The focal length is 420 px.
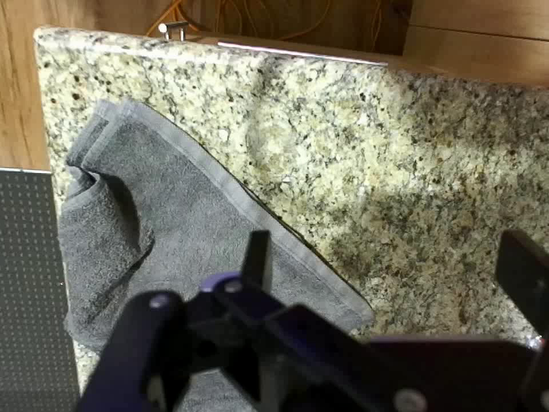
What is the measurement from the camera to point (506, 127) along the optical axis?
1.484 feet

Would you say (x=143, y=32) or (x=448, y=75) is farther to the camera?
(x=143, y=32)

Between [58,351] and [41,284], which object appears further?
[58,351]

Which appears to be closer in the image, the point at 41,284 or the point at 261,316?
the point at 261,316

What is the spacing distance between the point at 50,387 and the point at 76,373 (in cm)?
13.2

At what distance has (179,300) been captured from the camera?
11.3 centimetres

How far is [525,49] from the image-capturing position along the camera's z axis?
505mm

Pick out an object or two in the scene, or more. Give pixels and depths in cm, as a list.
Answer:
- speckled granite counter [352,132]: 44.9 cm
- grey towel [187,217]: 46.7 cm

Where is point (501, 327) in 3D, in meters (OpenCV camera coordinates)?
(0.321, 0.172, 0.570)

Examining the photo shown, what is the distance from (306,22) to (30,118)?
2.832 feet

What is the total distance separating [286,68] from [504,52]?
0.331m

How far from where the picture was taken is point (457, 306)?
1.813 feet

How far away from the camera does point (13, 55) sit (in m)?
1.236

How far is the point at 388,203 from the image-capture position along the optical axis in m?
0.485

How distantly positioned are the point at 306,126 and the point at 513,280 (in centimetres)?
32.5

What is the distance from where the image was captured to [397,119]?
445 mm

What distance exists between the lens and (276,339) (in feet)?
0.291

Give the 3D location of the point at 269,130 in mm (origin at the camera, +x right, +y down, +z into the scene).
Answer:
(-4, -80, 445)
